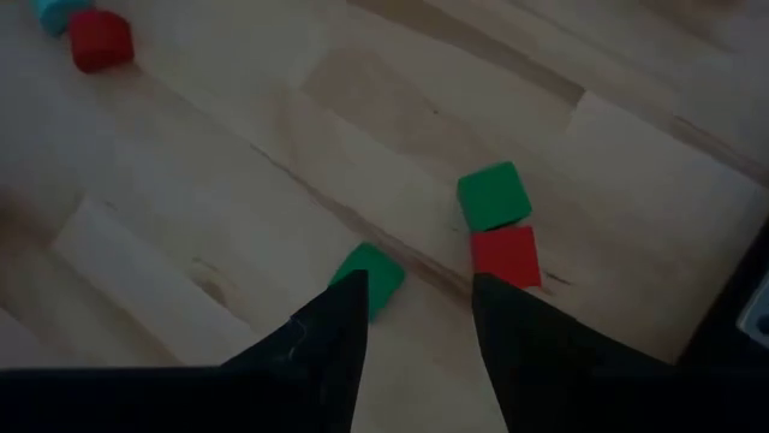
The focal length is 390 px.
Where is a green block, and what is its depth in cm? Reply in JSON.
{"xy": [495, 202], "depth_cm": 20.0}
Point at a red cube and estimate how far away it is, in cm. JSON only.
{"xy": [100, 29], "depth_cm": 26.1}
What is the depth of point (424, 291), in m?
0.229
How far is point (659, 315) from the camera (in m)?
0.211
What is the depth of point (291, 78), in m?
0.257
